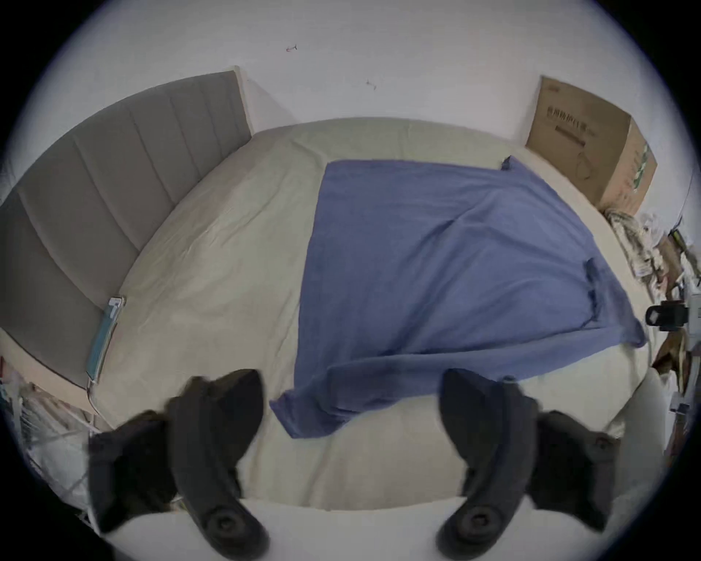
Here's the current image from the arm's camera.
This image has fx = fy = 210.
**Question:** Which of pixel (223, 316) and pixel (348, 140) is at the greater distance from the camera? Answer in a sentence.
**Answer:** My answer is pixel (348, 140).

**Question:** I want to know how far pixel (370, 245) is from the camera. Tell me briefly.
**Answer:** Depth: 25.8 centimetres.

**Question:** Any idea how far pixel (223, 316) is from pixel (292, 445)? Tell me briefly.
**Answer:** 15.6 centimetres

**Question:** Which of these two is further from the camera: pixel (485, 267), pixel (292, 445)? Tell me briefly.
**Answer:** Pixel (485, 267), by depth.

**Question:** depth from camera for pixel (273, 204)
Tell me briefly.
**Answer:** 32.7 centimetres.

